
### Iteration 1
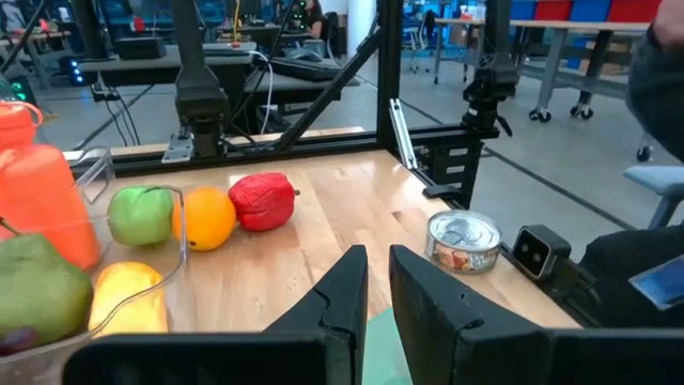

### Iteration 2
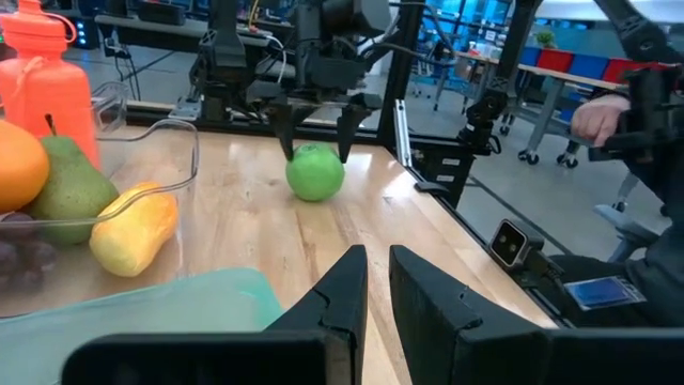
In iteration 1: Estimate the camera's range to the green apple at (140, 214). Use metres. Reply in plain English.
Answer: It's roughly 0.393 m from the lens.
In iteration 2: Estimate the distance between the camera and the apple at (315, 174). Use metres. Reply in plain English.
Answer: About 0.455 m.
